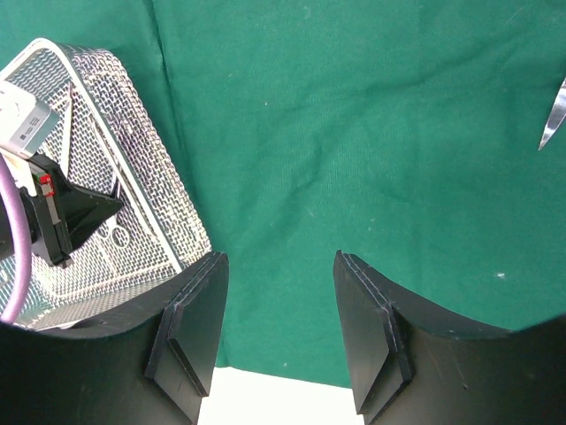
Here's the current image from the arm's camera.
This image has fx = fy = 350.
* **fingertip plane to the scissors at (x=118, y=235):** 17 cm
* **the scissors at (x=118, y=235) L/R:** left
